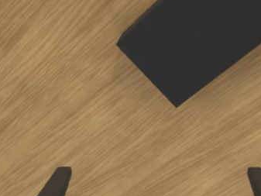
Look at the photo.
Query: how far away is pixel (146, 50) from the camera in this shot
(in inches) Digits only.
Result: 9.0
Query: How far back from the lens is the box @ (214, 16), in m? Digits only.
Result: 0.212
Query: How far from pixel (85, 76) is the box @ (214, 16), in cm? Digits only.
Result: 11.8
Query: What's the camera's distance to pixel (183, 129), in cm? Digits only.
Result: 28.8
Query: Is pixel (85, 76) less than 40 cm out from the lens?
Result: yes
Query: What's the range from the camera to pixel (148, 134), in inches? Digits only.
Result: 11.6
